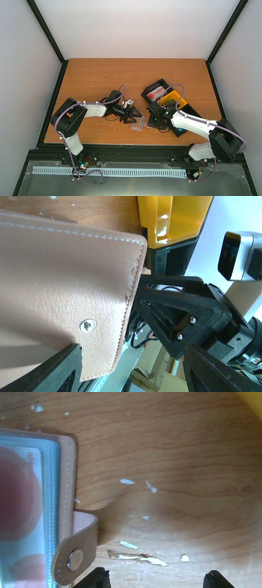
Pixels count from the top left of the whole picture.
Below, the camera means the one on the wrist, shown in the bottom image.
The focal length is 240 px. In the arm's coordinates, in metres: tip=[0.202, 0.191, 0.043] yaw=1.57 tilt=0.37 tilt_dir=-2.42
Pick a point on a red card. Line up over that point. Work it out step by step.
Red card: pixel (19, 491)
Going straight down, the gripper lands at: (175, 545)
Error right in the image: about -0.088 m
Error up in the image: about 0.027 m
Image right, in the arm's axes = (cos(yaw), sin(yaw)) = (cos(1.57), sin(1.57)) = (0.001, 1.000)
Image up, in the arm's axes = (-sin(yaw), cos(yaw)) = (-1.000, 0.001)
Move = error right * image right + error up * image up = -0.088 * (0.001, 1.000) + 0.027 * (-1.000, 0.001) = (-0.027, -0.088) m
New position = tip + move = (0.202, 0.191) + (-0.027, -0.088) = (0.175, 0.103) m
Length of the move = sqrt((-0.027)^2 + (-0.088)^2) = 0.092 m
Already lined up (within 0.02 m)? 0.092 >= 0.02, so no
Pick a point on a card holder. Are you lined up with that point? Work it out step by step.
Card holder: pixel (67, 467)
Going straight down, the gripper lands at: (175, 545)
Error right in the image: about -0.060 m
Error up in the image: about 0.041 m
Image right, in the arm's axes = (cos(yaw), sin(yaw)) = (cos(1.57), sin(1.57)) = (0.001, 1.000)
Image up, in the arm's axes = (-sin(yaw), cos(yaw)) = (-1.000, 0.001)
Move = error right * image right + error up * image up = -0.060 * (0.001, 1.000) + 0.041 * (-1.000, 0.001) = (-0.041, -0.060) m
New position = tip + move = (0.202, 0.191) + (-0.041, -0.060) = (0.161, 0.131) m
Length of the move = sqrt((-0.041)^2 + (-0.060)^2) = 0.073 m
Lined up (within 0.02 m)? 0.073 >= 0.02, so no
